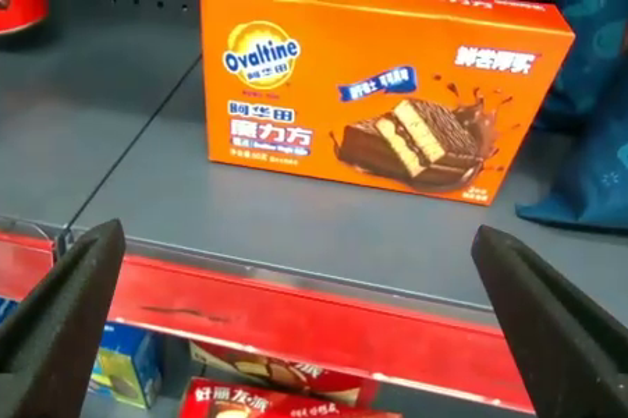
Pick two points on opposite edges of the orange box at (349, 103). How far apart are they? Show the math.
Actual size ≈ 17.9 cm
Opposite edges: (205, 103), (540, 103)
Apparent size = 540 - 205 = 335 px
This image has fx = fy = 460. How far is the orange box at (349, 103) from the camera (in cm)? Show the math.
Depth = focal length × actual size / apparent size = 460 × 17.9 / 335 = 24.6 cm
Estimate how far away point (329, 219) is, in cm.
26.5
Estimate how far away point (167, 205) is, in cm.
26.9
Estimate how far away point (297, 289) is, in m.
0.236
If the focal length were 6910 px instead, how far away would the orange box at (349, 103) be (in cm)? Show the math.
Depth = focal length × actual size / apparent size = 6910 × 17.9 / 335 = 369.2 cm
